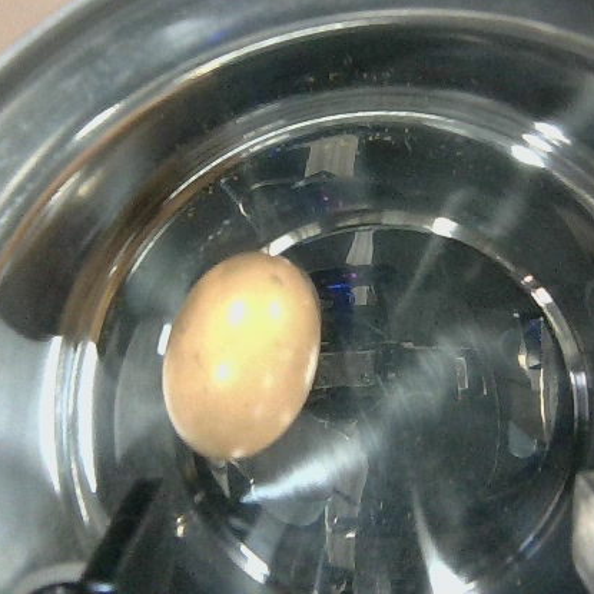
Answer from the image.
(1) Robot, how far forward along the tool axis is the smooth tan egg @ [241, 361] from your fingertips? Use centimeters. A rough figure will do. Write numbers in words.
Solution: two centimetres
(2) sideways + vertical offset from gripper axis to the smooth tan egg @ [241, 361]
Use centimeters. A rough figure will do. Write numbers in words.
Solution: left three centimetres, up three centimetres
